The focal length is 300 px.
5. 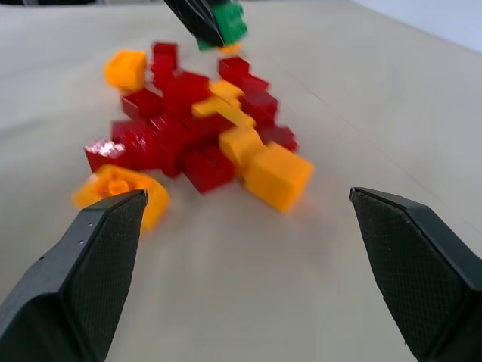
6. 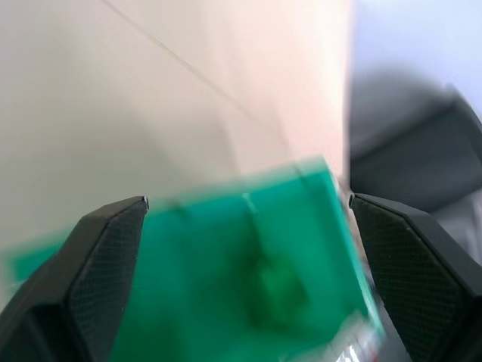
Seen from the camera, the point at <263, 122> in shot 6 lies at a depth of 12 inches.
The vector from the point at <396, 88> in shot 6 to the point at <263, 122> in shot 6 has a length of 27 inches.
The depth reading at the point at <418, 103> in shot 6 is 34 inches.
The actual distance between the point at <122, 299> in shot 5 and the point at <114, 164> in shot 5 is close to 6 inches.
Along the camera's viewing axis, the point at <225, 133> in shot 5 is 10 inches out.
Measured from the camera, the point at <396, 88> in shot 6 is 32 inches away.
